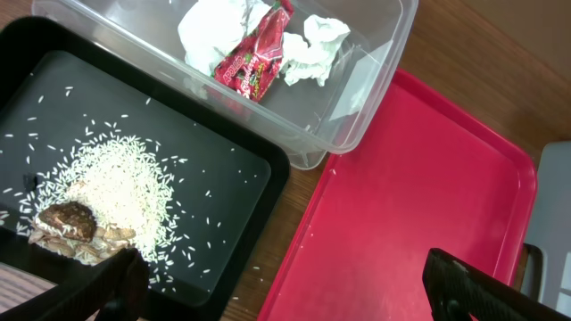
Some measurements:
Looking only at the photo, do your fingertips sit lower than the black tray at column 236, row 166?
Yes.
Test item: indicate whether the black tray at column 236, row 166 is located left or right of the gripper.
Left.
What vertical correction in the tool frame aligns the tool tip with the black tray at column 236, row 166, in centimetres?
Down by 6.8 centimetres.
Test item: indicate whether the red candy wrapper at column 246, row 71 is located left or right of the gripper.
Left.
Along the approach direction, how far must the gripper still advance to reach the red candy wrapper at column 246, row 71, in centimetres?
23.9 centimetres.
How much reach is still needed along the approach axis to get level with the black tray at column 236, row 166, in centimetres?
20.4 centimetres.
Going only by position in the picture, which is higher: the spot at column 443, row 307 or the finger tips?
The finger tips.
